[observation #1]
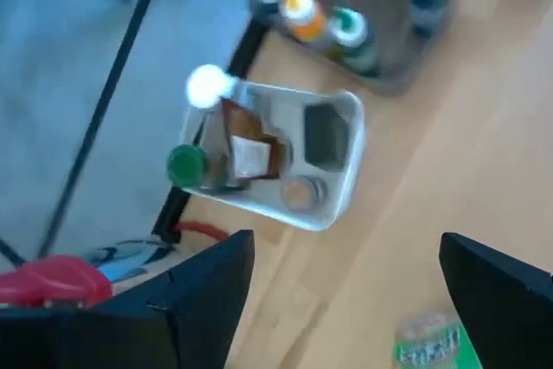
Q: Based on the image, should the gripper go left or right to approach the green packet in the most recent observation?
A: right
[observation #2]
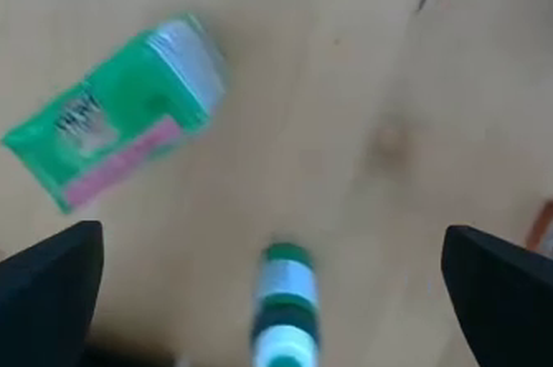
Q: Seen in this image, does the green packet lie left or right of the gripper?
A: left
